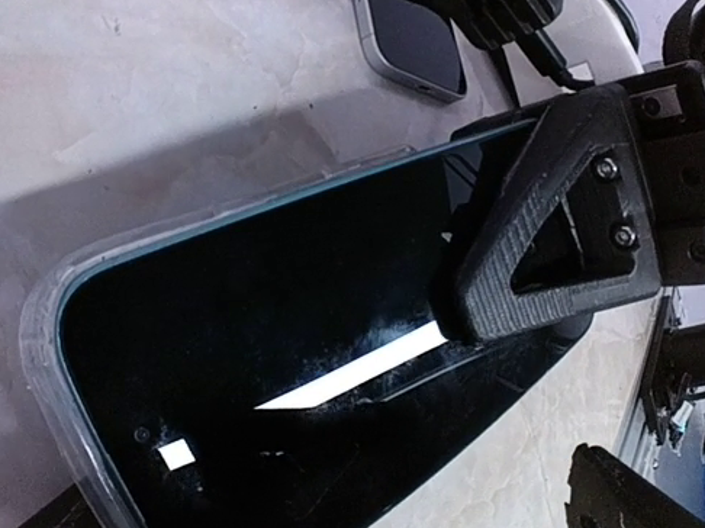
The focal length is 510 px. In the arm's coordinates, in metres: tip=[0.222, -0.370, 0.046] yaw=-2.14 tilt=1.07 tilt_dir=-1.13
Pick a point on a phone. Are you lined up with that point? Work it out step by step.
Phone: at (408, 36)
Spot straight below the gripper: (353, 486)
Offset right in the image ≈ 0.068 m
Offset up in the image ≈ 0.176 m
Image right, in the arm's axes = (cos(yaw), sin(yaw)) = (cos(-2.14), sin(-2.14)) = (-0.539, -0.842)
Image up, in the arm's axes = (-sin(yaw), cos(yaw)) = (0.842, -0.539)
Move = offset right · image right + offset up · image up = 0.068 · (-0.539, -0.842) + 0.176 · (0.842, -0.539) = (0.112, -0.152) m
Goal = tip + move = (0.222, -0.370) + (0.112, -0.152) = (0.334, -0.522) m
Distance to move = √(0.112² + (-0.152)²) = 0.189 m
Lined up (within 0.02 m)? 0.189 ≥ 0.02, so no
